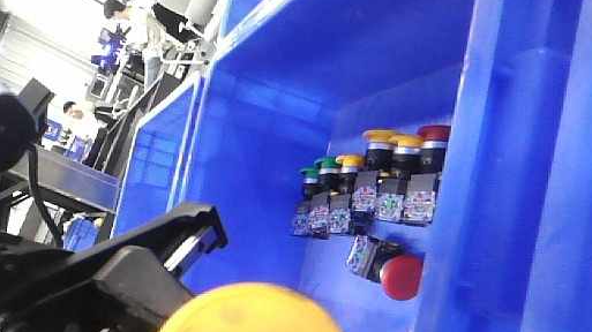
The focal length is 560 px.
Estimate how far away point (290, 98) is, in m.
0.616
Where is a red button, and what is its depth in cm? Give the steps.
Position in the image: (402, 272)
Opposite edges: (396, 298), (405, 255)
Apparent size = √((405 - 396)² + (298 - 255)²) = 44 px
True size ≈ 3.3 cm
Distance = focal length × true size / apparent size = 560 × 3.3 / 44 = 42.0 cm
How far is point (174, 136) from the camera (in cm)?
93.2
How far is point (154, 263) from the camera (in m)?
0.167
